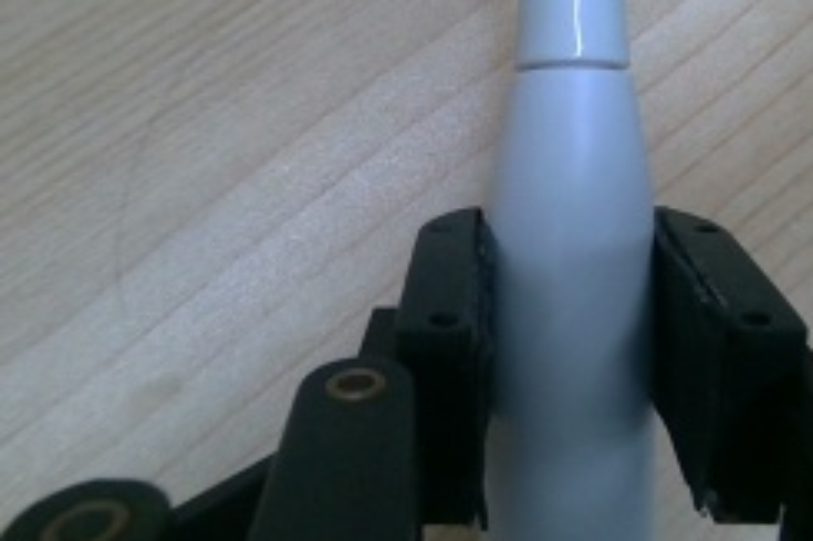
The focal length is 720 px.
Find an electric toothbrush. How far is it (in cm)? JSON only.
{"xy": [569, 243], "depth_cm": 9.1}
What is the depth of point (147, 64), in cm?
12.5
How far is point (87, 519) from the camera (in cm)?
5.8
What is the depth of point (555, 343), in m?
0.091
